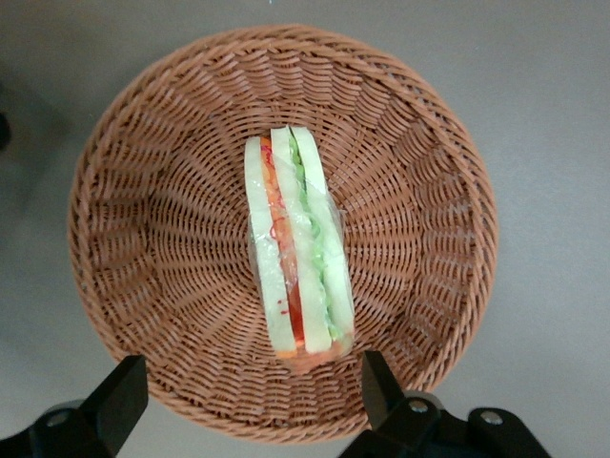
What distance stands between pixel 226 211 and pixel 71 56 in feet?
0.550

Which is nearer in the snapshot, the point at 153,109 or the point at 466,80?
the point at 153,109

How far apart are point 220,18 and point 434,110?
17.1 centimetres

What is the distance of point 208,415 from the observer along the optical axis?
0.281 m

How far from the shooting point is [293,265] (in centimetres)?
19.8

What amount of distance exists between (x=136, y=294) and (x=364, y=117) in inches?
8.71

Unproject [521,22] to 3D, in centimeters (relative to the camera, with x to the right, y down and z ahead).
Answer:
(15.4, -15.2, 26.4)

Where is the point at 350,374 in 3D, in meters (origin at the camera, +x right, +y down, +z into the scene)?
(0.034, 0.114, 0.298)

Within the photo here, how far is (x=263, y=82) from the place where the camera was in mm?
253

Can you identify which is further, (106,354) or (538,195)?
(106,354)

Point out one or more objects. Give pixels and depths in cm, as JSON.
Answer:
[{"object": "basket", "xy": [143, 239], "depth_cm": 29.6}, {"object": "sandwich", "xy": [296, 258], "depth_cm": 20.0}]

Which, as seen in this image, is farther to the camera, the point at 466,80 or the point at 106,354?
the point at 106,354

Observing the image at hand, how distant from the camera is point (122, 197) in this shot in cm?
27.1

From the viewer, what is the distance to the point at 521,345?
0.315m

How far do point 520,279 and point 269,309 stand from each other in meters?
0.226

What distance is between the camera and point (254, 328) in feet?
1.005

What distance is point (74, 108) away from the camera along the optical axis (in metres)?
0.290

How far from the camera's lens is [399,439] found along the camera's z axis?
89 millimetres
